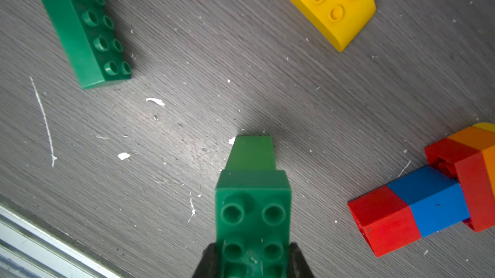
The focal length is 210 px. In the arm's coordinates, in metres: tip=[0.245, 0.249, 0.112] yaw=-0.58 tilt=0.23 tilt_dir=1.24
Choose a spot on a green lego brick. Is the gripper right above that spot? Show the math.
Green lego brick: pixel (84, 26)
Where the gripper would land: (257, 253)
Error right in the image ≈ -0.119 m
Error up in the image ≈ 0.100 m
Image right, in the arm's axes = (cos(yaw), sin(yaw)) = (cos(-0.58), sin(-0.58)) = (0.836, -0.548)
Image up, in the arm's axes = (-sin(yaw), cos(yaw)) = (0.548, 0.836)
Move = error right × image right + error up × image up = -0.119 × (0.836, -0.548) + 0.100 × (0.548, 0.836) = (-0.045, 0.149) m
New position = tip + move = (0.245, 0.249) + (-0.045, 0.149) = (0.200, 0.398) m
Distance to move = √((-0.045)² + 0.149²) = 0.156 m
Lined up (within 0.02 m)? 0.156 ≥ 0.02, so no
